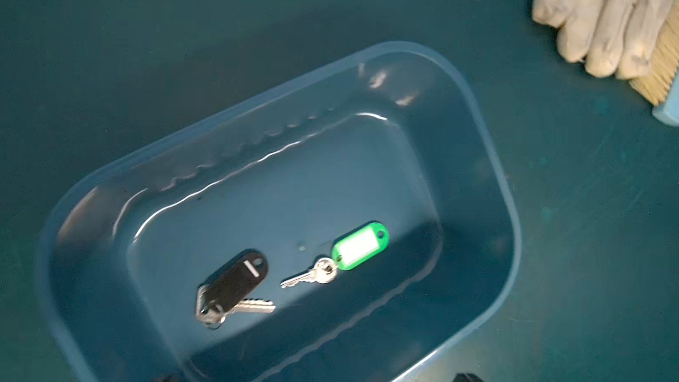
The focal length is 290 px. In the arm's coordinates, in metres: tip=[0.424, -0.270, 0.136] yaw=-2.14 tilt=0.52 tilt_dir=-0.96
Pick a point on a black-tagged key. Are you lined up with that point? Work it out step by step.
Black-tagged key: pixel (227, 290)
Where the gripper would land: (282, 283)
Offset right in the picture ~ -0.038 m
Offset up in the picture ~ -0.002 m
Picture right, in the arm's axes = (cos(yaw), sin(yaw)) = (cos(-2.14), sin(-2.14)) = (-0.539, -0.842)
Picture up, in the arm's axes = (-sin(yaw), cos(yaw)) = (0.842, -0.539)
Move = offset right * picture right + offset up * picture up = -0.038 * (-0.539, -0.842) + (-0.002) * (0.842, -0.539) = (0.019, 0.033) m
New position = tip + move = (0.424, -0.270) + (0.019, 0.033) = (0.443, -0.237) m
Distance to move = sqrt(0.019**2 + 0.033**2) = 0.038 m
Lined up (within 0.02 m)? 0.038 >= 0.02, so no
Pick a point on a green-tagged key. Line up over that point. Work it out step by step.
Green-tagged key: pixel (353, 249)
Where the gripper would land: (282, 283)
Offset right in the picture ~ 0.054 m
Offset up in the picture ~ 0.021 m
Picture right, in the arm's axes = (cos(yaw), sin(yaw)) = (cos(-2.14), sin(-2.14)) = (-0.539, -0.842)
Picture up, in the arm's axes = (-sin(yaw), cos(yaw)) = (0.842, -0.539)
Move = offset right * picture right + offset up * picture up = 0.054 * (-0.539, -0.842) + 0.021 * (0.842, -0.539) = (-0.011, -0.057) m
New position = tip + move = (0.424, -0.270) + (-0.011, -0.057) = (0.413, -0.327) m
Distance to move = sqrt((-0.011)**2 + (-0.057)**2) = 0.058 m
Lined up before moving (within 0.02 m)? 0.058 >= 0.02, so no
